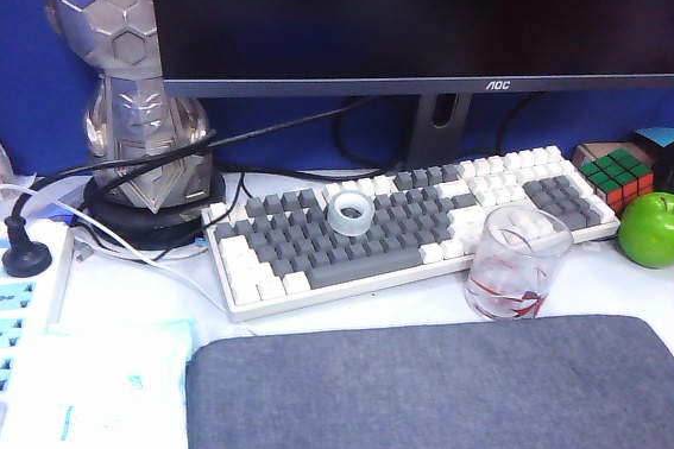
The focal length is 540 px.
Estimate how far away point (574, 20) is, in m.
0.490
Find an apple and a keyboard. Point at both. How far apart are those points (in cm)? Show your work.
Apple: pixel (661, 225), depth ≈ 56.8 cm
Keyboard: pixel (281, 258), depth ≈ 51.6 cm
Gap in the image plane ≈ 39.5 cm
Depth gap = 56.8 − 51.6 = 5.2 cm
Distance = √(gap in the image plane² + depth gap²) = √(39.5² + 5.2²) = 39.8 cm
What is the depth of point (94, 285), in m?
0.519
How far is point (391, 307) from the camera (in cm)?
52.6
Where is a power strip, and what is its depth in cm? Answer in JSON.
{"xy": [8, 309], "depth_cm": 44.3}
